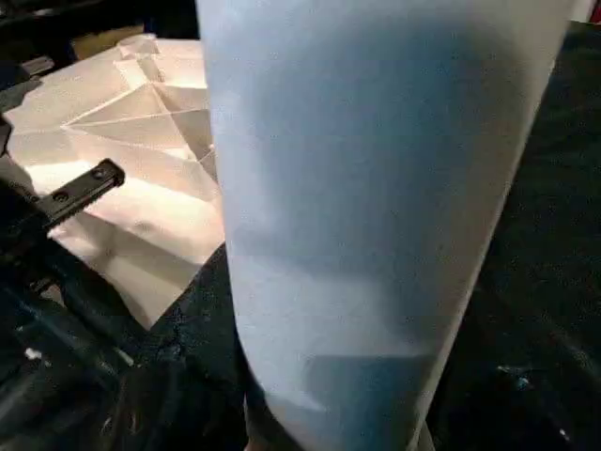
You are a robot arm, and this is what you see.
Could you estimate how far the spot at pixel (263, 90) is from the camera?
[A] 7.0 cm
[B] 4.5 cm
[B]
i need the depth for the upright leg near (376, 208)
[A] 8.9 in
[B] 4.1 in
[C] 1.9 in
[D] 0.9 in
[C]
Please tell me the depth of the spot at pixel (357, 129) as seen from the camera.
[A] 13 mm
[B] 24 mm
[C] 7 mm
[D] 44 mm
[D]
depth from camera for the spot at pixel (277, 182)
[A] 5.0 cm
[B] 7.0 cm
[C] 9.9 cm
[A]
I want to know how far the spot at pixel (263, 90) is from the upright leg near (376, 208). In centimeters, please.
2.0 cm.
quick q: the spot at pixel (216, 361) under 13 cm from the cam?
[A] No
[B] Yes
[B]
